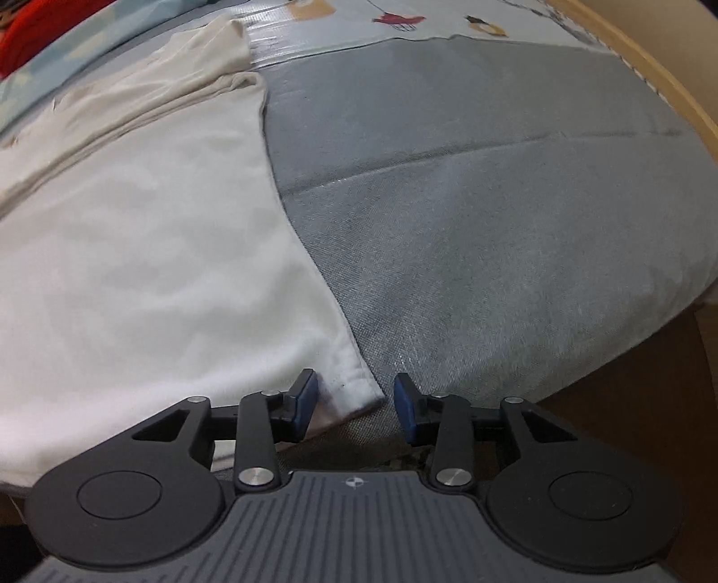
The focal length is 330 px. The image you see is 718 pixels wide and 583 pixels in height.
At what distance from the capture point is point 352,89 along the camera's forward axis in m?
0.26

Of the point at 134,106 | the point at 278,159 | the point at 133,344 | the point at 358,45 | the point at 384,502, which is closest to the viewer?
the point at 384,502

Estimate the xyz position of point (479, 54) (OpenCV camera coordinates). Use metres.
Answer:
(0.145, -0.294, 0.296)

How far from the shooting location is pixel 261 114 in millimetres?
253

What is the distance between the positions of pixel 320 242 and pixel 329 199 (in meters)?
0.03

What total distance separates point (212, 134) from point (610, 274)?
335 mm

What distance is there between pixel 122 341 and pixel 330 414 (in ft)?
0.47

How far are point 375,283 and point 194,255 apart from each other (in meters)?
0.12

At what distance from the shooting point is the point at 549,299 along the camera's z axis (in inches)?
7.19

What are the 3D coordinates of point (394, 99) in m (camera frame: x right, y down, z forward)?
(0.033, -0.178, 0.254)

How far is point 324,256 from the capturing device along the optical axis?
196 mm

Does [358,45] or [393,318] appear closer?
[393,318]

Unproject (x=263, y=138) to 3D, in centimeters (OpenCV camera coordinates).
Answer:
(-7.4, -13.3, 24.0)

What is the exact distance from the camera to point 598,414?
0.16 meters

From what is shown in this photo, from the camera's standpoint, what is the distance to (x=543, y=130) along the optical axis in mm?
241

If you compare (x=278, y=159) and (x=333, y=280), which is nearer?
(x=333, y=280)

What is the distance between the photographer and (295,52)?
299 mm

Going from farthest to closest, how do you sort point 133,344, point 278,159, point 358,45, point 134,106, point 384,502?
1. point 358,45
2. point 134,106
3. point 278,159
4. point 133,344
5. point 384,502

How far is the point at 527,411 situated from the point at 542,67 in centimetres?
42.8

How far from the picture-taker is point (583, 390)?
0.547 feet

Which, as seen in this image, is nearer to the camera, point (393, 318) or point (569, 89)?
point (393, 318)

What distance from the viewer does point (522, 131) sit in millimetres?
239

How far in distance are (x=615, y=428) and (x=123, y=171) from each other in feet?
1.44
